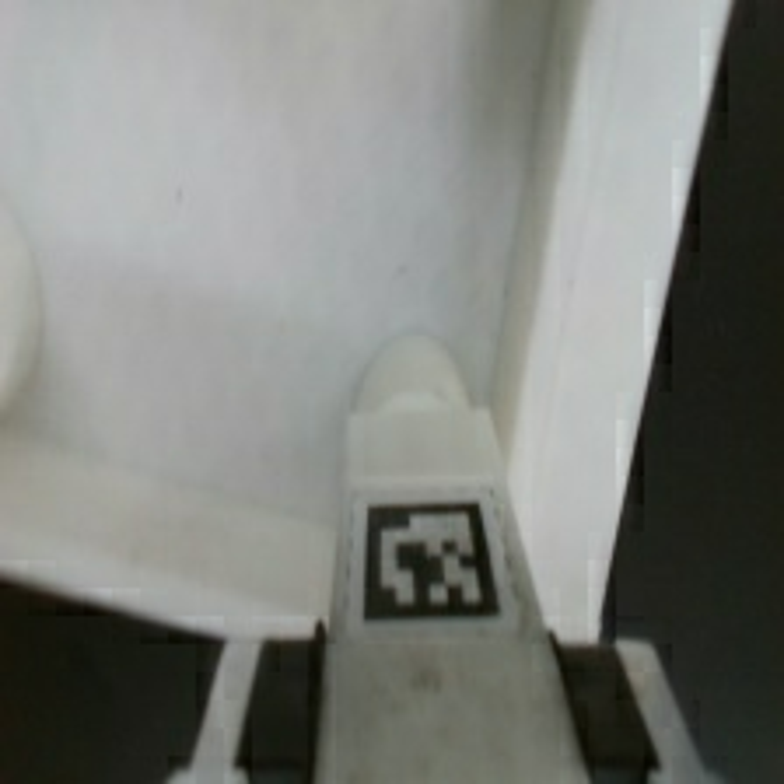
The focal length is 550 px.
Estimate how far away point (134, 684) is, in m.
0.173
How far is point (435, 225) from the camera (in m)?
0.144
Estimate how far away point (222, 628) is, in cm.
13.5
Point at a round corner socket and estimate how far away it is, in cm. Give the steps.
Pixel: (414, 372)
Edge pixels: (364, 375), (455, 371)
Span in pixels = √((455 − 364)² + (375 − 371)²) = 91 px
Actual span ≈ 2.4 cm
Distance from the camera = focal length × actual span / span in pixels = 550 × 2.4 / 91 = 14.5 cm
